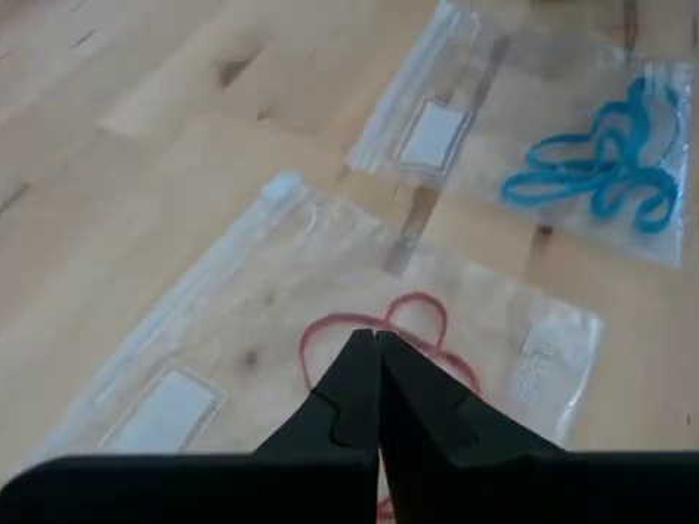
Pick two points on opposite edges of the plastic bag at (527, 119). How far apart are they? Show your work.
Real size ~ 16.1 cm
Edges: (393, 79), (686, 167)
Apparent size = sqrt((686 - 393)**2 + (167 - 79)**2) = 306 px
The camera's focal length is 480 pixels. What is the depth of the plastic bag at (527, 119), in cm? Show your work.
Distance = focal length * real size / apparent size = 480 * 16.1 / 306 = 25.3 cm
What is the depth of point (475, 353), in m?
0.186
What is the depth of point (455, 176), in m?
0.236
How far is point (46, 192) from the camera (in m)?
0.220
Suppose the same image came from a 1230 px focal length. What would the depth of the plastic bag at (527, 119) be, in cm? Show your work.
Distance = focal length * real size / apparent size = 1230 * 16.1 / 306 = 64.7 cm
